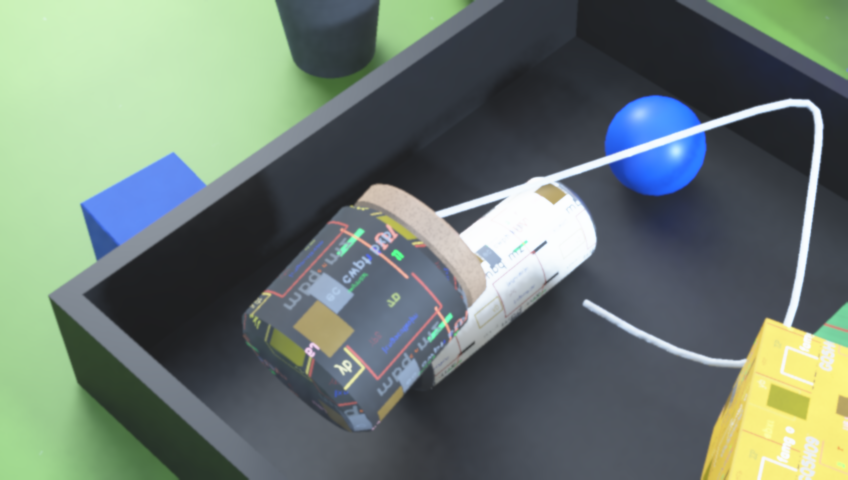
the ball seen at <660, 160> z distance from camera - 34 in
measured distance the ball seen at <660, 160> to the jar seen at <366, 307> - 9 in
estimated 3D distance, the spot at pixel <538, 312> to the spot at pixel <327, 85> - 9 in
